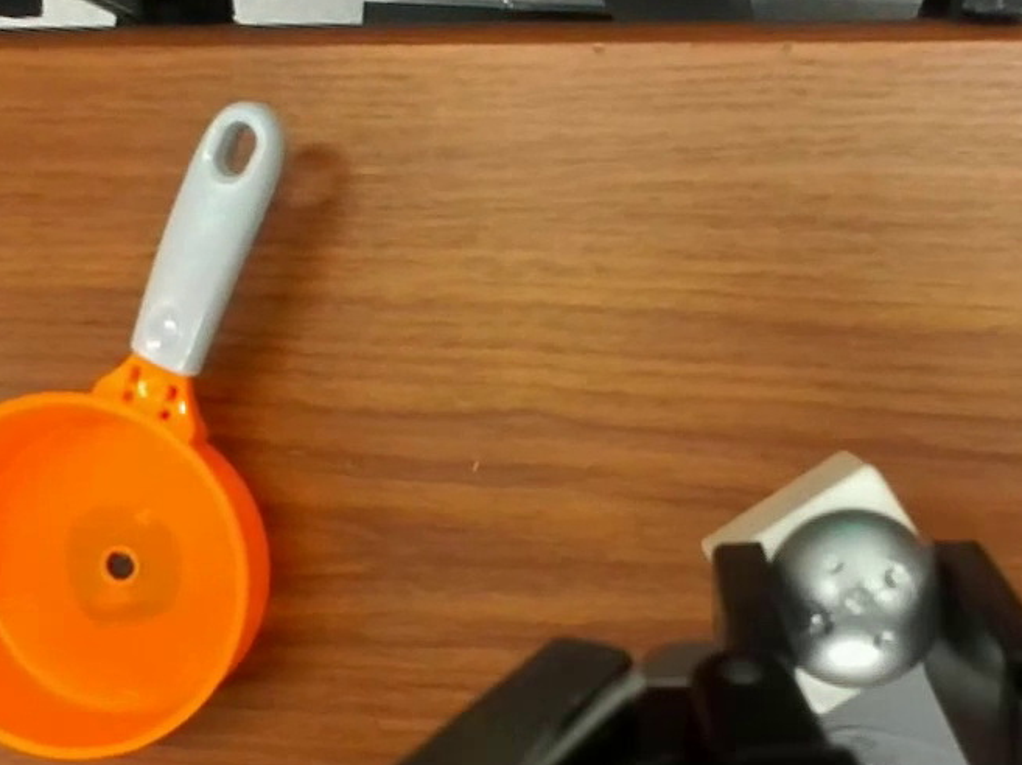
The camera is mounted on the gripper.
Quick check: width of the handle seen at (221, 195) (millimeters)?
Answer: 18 mm
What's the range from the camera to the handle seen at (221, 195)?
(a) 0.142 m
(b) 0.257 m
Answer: (b)
